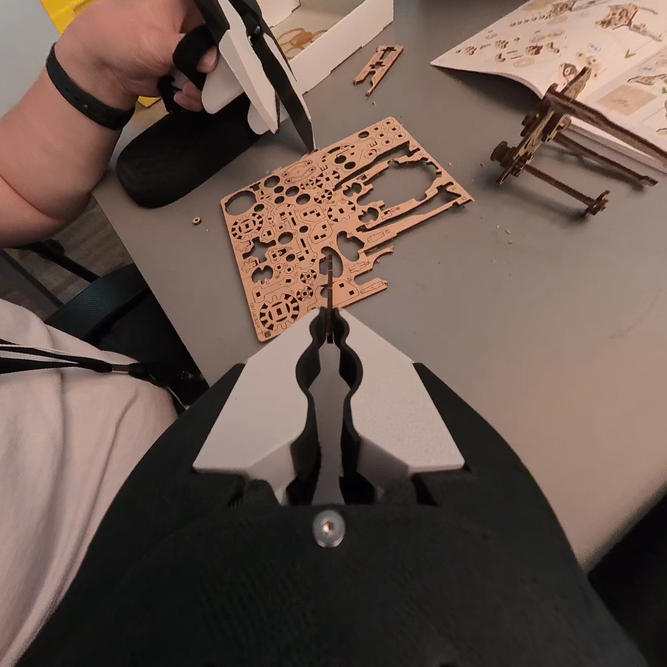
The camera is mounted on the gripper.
Please report the distance between the lens and the white box at (x=325, y=43).
1: 0.304 meters
2: 0.161 meters
Answer: 1
Please report the distance between the lens and the partly built wooden model at (x=531, y=145).
1: 0.191 meters
2: 0.318 meters
Answer: 1
What depth would a depth sensor at the camera report for the open instruction booklet at (x=577, y=53)?
1: 0.380 meters
2: 0.643 meters
3: 0.224 meters
Answer: 3
Quick sanity check: the surface at (x=469, y=400) more than 0.09 meters out from the camera?
1: No
2: Yes
Answer: 2
What's the range from the camera to the surface at (x=342, y=109)?
1: 0.294 meters
2: 0.545 meters
3: 0.158 meters
Answer: 1
Please report the distance between the lens and the surface at (x=336, y=257).
1: 0.219 meters
2: 0.340 meters
Answer: 1
The partly built wooden model at (x=531, y=145) is how far from the white box at (x=325, y=43)?
1: 0.261 meters
2: 0.137 meters
Answer: 1
Looking at this photo, what's the depth of the surface at (x=571, y=5)?
1: 0.740 meters
2: 0.437 meters
3: 0.259 meters
Answer: 3
